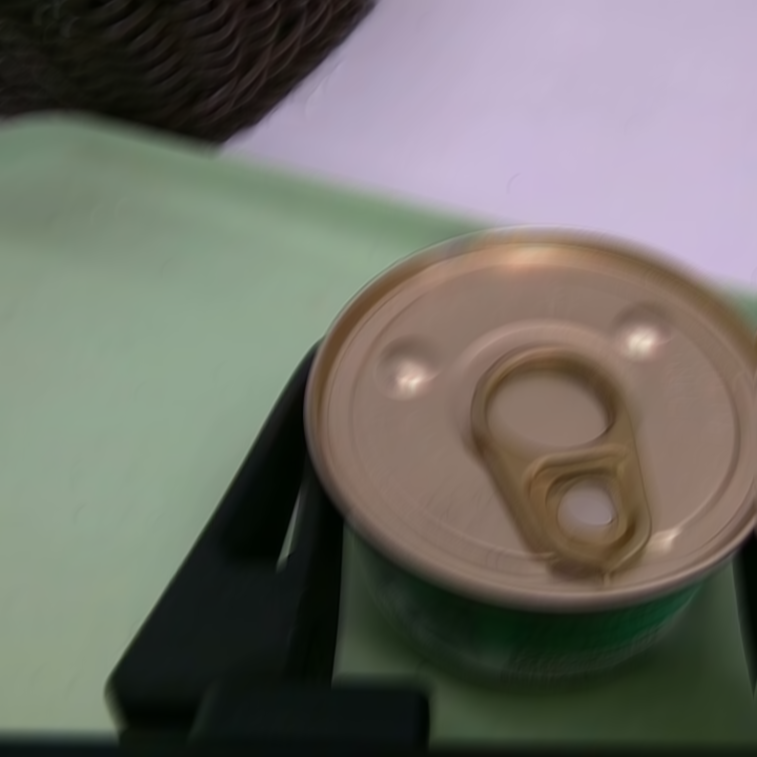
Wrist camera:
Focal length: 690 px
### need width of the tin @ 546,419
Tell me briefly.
To grasp the tin @ 546,419, the gripper must open about 6.6cm.

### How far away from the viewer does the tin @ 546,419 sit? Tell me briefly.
The camera sees the tin @ 546,419 at a depth of 9.9cm.

